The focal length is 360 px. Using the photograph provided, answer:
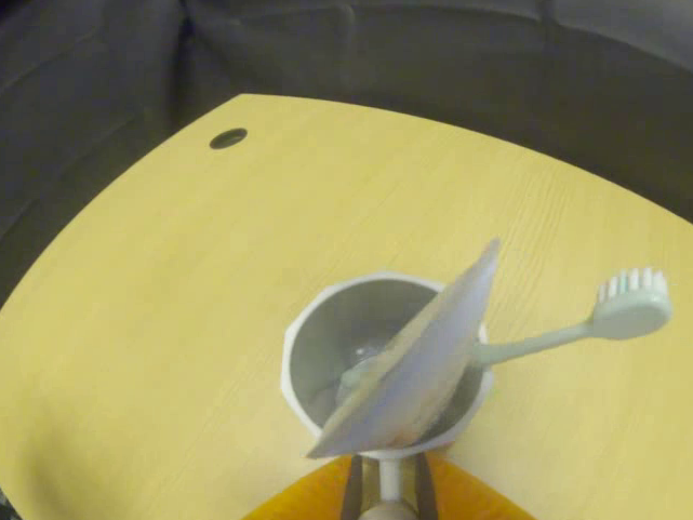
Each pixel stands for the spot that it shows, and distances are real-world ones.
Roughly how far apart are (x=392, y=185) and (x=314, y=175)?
0.07 metres

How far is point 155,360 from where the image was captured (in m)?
0.22

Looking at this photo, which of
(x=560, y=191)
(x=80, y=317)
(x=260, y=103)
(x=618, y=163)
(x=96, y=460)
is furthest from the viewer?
(x=260, y=103)

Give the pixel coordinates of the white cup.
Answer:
[332,337]

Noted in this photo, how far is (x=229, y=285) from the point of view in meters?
0.26

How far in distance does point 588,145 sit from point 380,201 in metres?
0.33

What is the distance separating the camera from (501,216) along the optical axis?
0.28 metres

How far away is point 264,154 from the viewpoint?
1.198 feet

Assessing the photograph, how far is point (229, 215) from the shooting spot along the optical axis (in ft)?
1.01

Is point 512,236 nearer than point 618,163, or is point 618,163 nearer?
point 512,236

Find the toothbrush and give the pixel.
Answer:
(614, 310)

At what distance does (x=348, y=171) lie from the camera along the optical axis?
1.070 feet

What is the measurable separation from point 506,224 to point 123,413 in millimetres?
344

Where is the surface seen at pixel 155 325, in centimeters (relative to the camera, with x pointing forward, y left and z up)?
(24.3, 14.9, -5.0)

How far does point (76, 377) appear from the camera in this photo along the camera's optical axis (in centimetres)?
22.2

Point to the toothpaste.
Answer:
[413, 371]

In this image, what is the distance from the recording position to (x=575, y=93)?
1.124 ft

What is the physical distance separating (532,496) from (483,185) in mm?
288

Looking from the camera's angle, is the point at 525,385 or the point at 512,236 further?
the point at 512,236

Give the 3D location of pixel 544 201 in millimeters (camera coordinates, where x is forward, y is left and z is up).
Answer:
(294, -180, 70)
